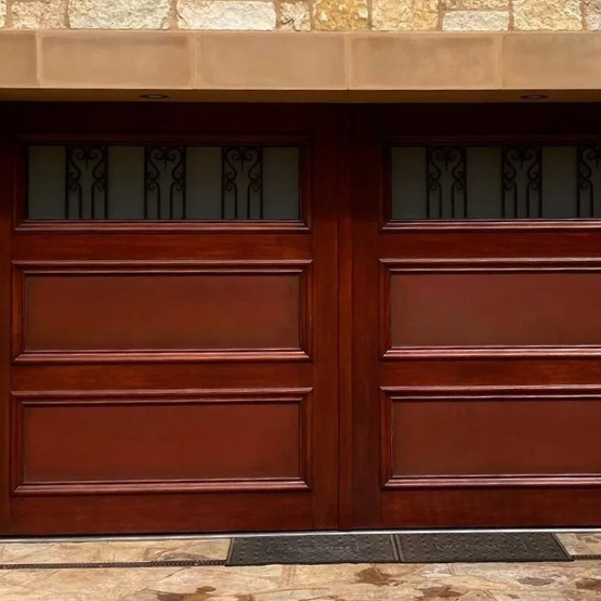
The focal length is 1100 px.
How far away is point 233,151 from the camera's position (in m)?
6.39

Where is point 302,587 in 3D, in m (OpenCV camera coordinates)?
(0.01, 1.42, 5.51)

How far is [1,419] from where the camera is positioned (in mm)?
6375

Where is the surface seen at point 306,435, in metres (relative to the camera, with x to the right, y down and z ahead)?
(0.04, 0.78, 6.41)

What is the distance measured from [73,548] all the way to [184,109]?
2.55 metres

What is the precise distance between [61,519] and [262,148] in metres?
2.42

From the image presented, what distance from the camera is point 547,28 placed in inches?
231

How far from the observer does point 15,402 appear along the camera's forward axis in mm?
6375

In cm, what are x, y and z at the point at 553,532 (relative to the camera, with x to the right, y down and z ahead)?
(147, 134, 639)

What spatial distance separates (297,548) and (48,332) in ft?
6.16

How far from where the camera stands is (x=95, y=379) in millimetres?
6382

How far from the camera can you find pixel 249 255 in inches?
251

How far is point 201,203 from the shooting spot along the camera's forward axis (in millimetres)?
6415

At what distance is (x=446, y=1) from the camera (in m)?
5.86

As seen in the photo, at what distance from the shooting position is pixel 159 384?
20.9ft

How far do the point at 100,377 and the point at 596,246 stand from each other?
2.99 metres

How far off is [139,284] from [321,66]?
1648mm

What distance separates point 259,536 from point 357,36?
2.88 metres
